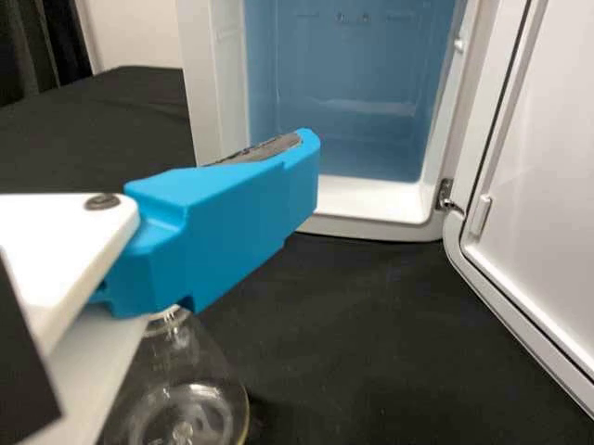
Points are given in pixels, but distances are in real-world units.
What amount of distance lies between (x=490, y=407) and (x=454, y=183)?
0.184 meters

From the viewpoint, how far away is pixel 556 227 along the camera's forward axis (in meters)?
0.270

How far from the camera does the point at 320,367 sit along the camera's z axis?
0.960 ft

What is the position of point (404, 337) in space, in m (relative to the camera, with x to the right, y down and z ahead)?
(0.086, 0.089, 0.313)

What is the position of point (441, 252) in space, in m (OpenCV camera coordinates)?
(0.145, 0.029, 0.398)

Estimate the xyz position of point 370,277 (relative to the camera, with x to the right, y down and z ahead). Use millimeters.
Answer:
(71, 50, 372)

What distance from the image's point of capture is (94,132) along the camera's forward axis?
0.713 metres

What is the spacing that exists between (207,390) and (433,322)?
18.1 centimetres

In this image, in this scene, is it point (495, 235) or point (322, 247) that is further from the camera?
point (322, 247)

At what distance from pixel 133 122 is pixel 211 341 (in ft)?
1.857

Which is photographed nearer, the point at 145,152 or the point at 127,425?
the point at 127,425

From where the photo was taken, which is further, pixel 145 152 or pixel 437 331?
pixel 145 152

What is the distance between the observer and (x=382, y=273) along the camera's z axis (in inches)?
14.86

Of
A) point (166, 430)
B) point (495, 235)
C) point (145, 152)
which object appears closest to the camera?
point (166, 430)

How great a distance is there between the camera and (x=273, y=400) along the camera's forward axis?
0.891 feet

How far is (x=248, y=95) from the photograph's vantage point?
450 millimetres

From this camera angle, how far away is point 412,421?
0.257 meters

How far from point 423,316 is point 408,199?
0.483 ft

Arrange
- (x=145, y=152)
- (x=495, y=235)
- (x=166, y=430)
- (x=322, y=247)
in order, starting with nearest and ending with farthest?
1. (x=166, y=430)
2. (x=495, y=235)
3. (x=322, y=247)
4. (x=145, y=152)

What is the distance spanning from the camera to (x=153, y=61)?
3.750 feet

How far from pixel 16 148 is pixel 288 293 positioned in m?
0.562

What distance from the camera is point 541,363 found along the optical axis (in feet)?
0.950

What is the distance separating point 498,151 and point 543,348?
144mm
